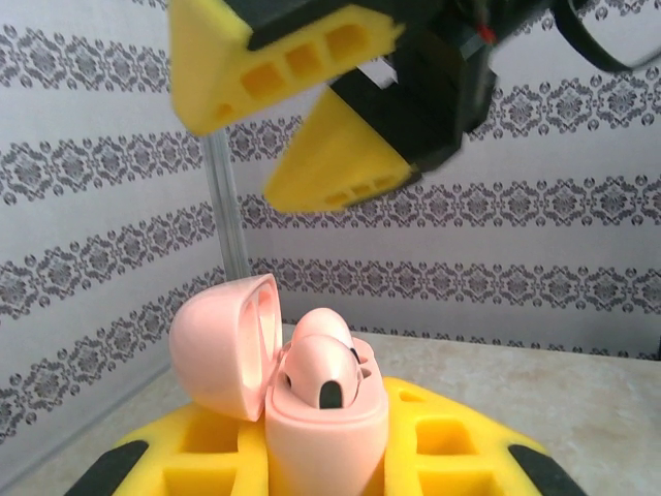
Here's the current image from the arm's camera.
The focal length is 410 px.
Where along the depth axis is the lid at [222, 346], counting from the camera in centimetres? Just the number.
6.3

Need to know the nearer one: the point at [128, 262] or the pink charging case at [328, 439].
pink charging case at [328, 439]

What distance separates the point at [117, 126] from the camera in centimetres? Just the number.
61.3

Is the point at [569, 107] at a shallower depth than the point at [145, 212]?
yes

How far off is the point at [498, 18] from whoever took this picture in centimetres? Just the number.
12.2

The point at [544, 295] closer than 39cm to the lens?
no

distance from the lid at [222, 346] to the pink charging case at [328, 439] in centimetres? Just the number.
2.1

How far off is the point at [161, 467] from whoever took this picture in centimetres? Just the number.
5.6

